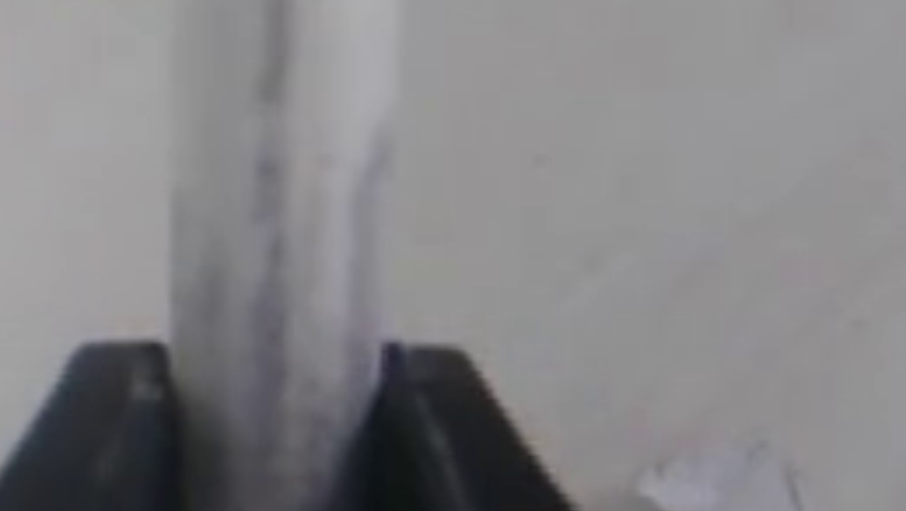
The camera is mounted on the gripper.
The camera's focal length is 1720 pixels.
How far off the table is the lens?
27.1 centimeters

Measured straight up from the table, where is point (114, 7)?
0.0 centimeters

